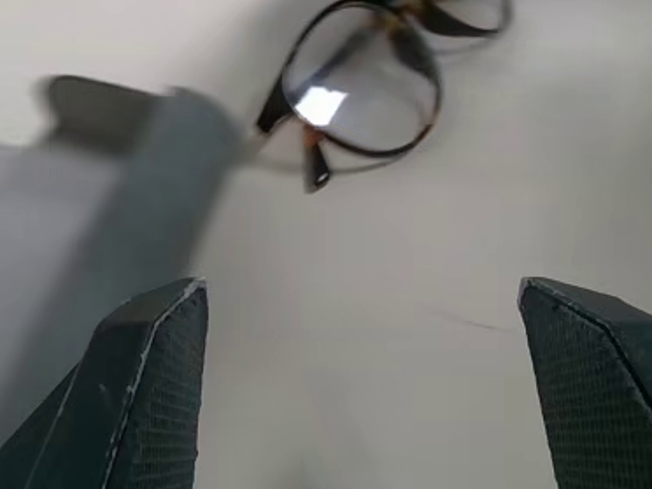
| lens-to-point at x=433, y=177 distance | 19.2 centimetres |
| the point at x=358, y=474-to-point at x=288, y=16 depth gap | 10.4 centimetres |
| depth to the point at x=46, y=186 | 19.5 centimetres |
| the point at x=28, y=255 depth estimate | 17.9 centimetres |
| d(the point at x=28, y=255, the point at x=288, y=16) | 12.2 centimetres |
| the point at x=270, y=186 camera range | 19.2 centimetres |
